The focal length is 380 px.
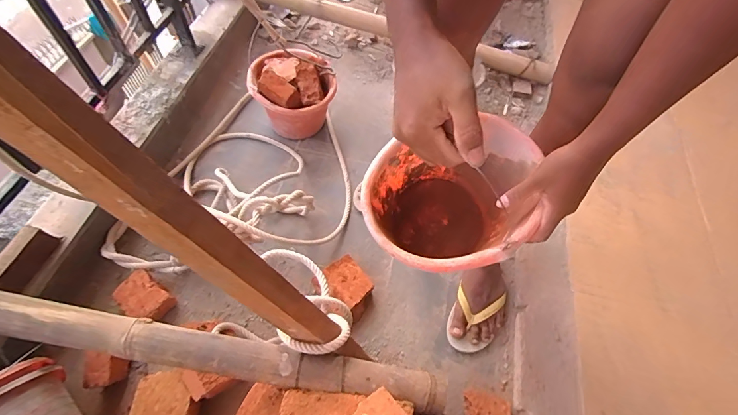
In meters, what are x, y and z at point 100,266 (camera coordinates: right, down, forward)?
(-0.569, 0.126, 0.803)

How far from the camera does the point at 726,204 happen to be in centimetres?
147.6

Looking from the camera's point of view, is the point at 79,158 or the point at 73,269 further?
the point at 73,269

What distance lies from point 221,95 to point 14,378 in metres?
0.85

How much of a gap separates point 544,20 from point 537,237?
123.7 centimetres

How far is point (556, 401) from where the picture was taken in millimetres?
703

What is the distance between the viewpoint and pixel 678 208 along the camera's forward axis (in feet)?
3.15

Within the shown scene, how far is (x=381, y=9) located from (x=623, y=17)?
46.57 inches

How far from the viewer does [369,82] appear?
124.4 cm

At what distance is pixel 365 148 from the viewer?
3.541 feet

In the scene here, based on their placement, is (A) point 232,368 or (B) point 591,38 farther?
(A) point 232,368

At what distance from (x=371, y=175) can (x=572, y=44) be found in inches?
12.37

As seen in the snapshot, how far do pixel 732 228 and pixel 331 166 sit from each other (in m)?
1.54

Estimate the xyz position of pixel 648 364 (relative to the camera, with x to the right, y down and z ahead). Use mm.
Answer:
(570, 321, 773)

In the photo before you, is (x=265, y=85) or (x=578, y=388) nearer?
(x=578, y=388)

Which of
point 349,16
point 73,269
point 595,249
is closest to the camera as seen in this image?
point 73,269

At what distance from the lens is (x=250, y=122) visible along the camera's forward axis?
1.12 m

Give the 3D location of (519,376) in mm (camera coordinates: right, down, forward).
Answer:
(291, 326, 732)

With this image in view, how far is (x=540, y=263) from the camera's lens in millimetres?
848

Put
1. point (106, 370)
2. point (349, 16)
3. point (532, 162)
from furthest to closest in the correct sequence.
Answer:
1. point (349, 16)
2. point (106, 370)
3. point (532, 162)

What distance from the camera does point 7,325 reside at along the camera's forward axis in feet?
1.90

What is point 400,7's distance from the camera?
0.33 metres

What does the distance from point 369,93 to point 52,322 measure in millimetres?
969
